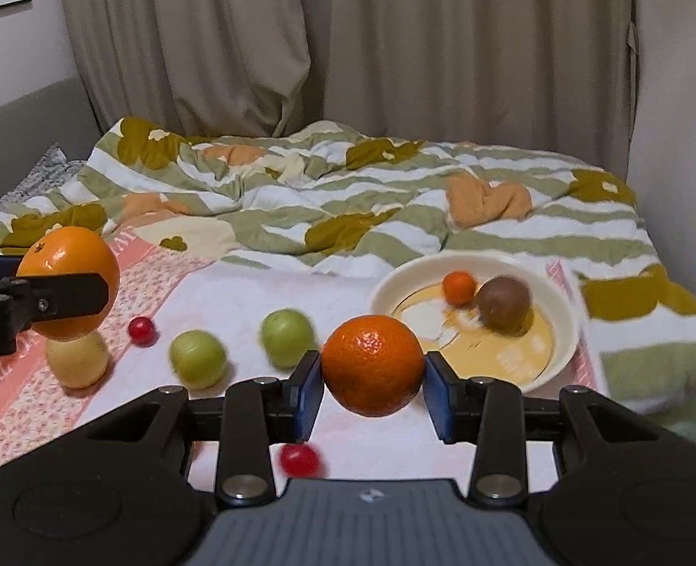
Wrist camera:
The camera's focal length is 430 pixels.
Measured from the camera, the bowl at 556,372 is 12.4 inches away.
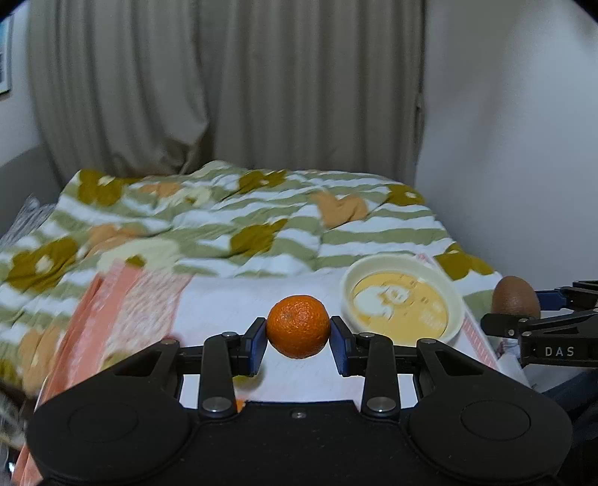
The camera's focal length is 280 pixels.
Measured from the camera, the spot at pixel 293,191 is 44.8 inches away.
